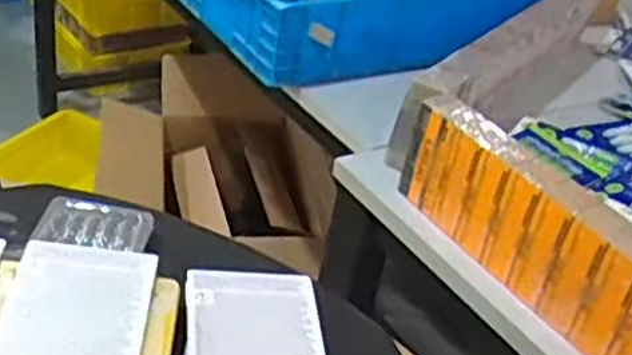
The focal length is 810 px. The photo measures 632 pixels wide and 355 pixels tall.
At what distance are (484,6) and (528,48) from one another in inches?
9.10

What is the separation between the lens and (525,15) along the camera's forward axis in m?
1.073

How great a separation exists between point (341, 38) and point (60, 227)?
0.504 m

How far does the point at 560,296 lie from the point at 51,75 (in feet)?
6.072

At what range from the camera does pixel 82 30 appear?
2482 mm

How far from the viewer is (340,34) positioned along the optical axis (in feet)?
3.608

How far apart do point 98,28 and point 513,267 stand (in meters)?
1.940

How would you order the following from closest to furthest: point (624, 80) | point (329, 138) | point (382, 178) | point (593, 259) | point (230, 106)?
point (593, 259) → point (382, 178) → point (329, 138) → point (624, 80) → point (230, 106)

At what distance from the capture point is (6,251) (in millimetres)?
687

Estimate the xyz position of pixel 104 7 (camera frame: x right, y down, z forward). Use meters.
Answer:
(-0.652, -0.526, 2.444)

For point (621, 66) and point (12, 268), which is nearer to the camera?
point (12, 268)

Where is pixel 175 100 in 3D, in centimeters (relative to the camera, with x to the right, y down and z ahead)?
(-30.2, -16.5, 171.4)

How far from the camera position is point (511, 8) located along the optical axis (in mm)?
1260

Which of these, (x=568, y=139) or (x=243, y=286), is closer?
(x=243, y=286)

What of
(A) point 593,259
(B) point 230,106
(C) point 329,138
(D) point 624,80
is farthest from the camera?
(B) point 230,106

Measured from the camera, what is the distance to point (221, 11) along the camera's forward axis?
1.180 m

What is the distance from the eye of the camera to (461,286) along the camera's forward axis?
0.829m

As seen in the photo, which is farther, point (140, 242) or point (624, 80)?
point (624, 80)

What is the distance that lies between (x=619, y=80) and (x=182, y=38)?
158.4 centimetres

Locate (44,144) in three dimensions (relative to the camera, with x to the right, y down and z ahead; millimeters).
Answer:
(-710, -86, 2051)

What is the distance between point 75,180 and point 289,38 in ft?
3.791

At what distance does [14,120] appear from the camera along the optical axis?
7.584 feet

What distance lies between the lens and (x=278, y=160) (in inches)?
65.90
